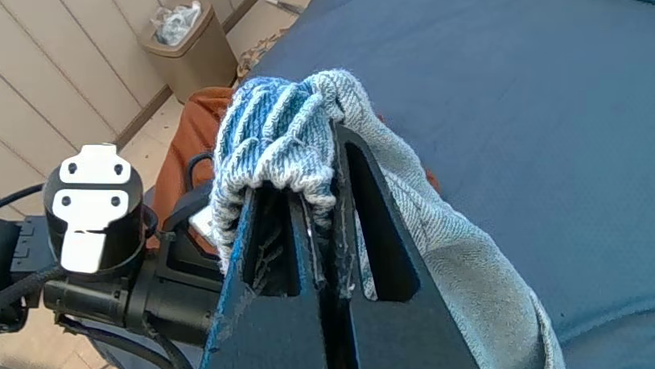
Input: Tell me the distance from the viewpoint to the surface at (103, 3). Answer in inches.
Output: 57.6 inches.
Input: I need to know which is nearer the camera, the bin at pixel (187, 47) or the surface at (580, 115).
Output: The surface at (580, 115).
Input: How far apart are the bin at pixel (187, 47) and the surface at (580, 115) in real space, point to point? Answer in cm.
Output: 114.1 centimeters.
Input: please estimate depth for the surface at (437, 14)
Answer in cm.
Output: 99.5 centimeters.
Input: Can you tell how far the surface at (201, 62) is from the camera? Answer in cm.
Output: 164.2 centimeters.
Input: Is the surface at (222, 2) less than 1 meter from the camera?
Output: No.
